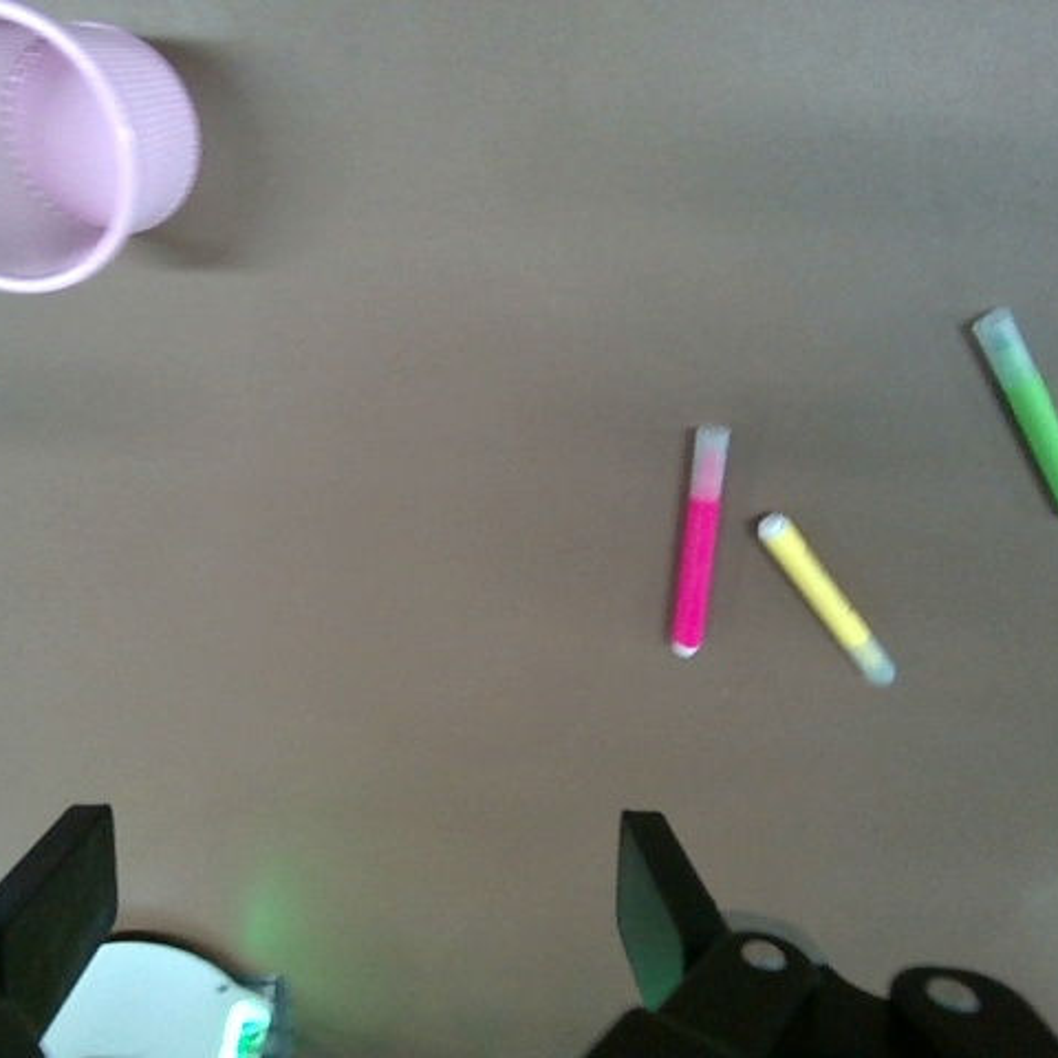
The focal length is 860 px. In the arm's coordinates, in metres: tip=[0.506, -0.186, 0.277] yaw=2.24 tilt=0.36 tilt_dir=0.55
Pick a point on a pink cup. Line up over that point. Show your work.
Pink cup: at (25, 142)
Going straight down, the gripper lands at: (420, 415)
Error right in the picture ≈ -0.164 m
Error up in the picture ≈ 0.127 m
Picture right, in the arm's axes = (cos(yaw), sin(yaw)) = (cos(2.24), sin(2.24)) = (-0.620, 0.784)
Picture up, in the arm's axes = (-sin(yaw), cos(yaw)) = (-0.784, -0.620)
Move = error right × picture right + error up × picture up = -0.164 × (-0.620, 0.784) + 0.127 × (-0.784, -0.620) = (0.002, -0.207) m
Target = tip + move = (0.506, -0.186) + (0.002, -0.207) = (0.508, -0.393) m
Length of the move = √(0.002² + (-0.207)²) = 0.207 m
Lined up already (within 0.02 m)? 0.207 ≥ 0.02, so no
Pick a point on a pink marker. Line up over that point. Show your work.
Pink marker: at (710, 439)
Going straight down, the gripper lands at: (420, 415)
Error right in the picture ≈ 0.142 m
Error up in the picture ≈ -0.013 m
Picture right, in the arm's axes = (cos(yaw), sin(yaw)) = (cos(2.24), sin(2.24)) = (-0.620, 0.784)
Picture up, in the arm's axes = (-sin(yaw), cos(yaw)) = (-0.784, -0.620)
Move = error right × picture right + error up × picture up = 0.142 × (-0.620, 0.784) + (-0.013) × (-0.784, -0.620) = (-0.078, 0.119) m
Target = tip + move = (0.506, -0.186) + (-0.078, 0.119) = (0.428, -0.067) m
Length of the move = √((-0.078)² + 0.119²) = 0.142 m
Lined up already (within 0.02 m)? 0.142 ≥ 0.02, so no
